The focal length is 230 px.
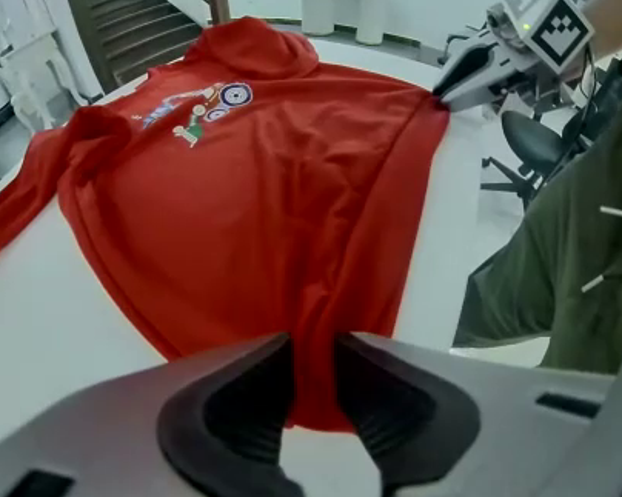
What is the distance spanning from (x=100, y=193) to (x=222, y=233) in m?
0.13

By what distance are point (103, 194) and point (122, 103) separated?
22.1cm

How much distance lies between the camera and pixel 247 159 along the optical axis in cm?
18.3

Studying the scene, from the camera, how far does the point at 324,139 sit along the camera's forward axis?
18.9 centimetres

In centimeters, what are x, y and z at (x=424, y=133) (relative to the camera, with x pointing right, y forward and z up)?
(11.5, 20.3, 11.5)

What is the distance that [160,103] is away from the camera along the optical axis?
9.73 inches

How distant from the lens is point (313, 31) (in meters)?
2.10

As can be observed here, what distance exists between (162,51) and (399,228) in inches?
113.39

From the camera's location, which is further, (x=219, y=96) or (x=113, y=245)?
(x=219, y=96)

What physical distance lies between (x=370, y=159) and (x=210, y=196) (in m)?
0.13

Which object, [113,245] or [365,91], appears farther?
[365,91]

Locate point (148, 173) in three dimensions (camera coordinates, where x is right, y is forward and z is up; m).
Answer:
(-0.147, 0.178, 0.065)

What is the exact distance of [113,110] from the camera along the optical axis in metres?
0.25

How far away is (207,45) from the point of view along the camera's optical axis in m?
0.28

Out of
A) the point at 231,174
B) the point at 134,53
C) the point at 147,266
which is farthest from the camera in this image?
the point at 134,53

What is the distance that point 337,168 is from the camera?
16.8 cm

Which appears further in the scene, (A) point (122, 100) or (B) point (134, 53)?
(B) point (134, 53)

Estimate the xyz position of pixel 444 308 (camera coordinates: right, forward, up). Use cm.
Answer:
(8.5, 13.8, -4.0)

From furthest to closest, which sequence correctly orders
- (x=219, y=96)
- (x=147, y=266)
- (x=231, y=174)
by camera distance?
(x=219, y=96) → (x=231, y=174) → (x=147, y=266)

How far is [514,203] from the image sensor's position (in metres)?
1.21

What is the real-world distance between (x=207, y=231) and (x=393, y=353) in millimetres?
133

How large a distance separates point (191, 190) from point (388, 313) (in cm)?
16.7

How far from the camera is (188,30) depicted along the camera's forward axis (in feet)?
5.71
